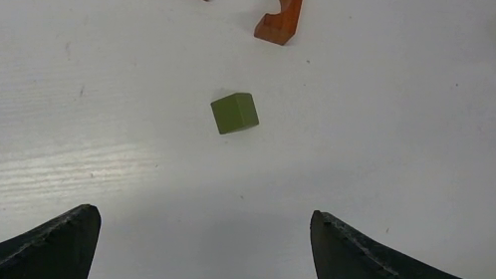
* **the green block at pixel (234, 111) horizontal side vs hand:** right
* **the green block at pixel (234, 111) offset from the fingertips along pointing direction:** 17.2 cm
